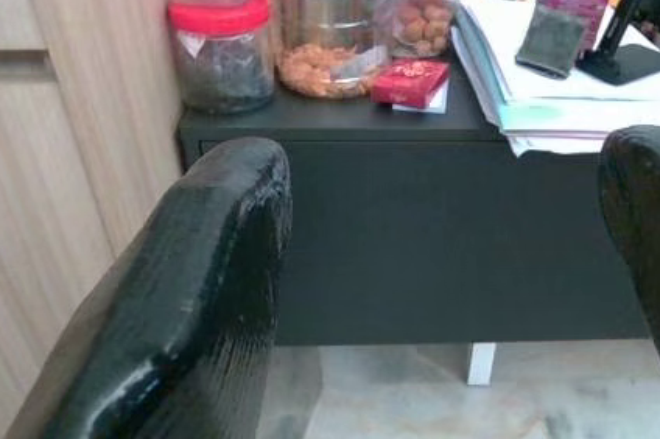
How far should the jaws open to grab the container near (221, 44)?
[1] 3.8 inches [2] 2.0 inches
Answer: 1
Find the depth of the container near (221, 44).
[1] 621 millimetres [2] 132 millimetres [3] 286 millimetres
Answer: 1
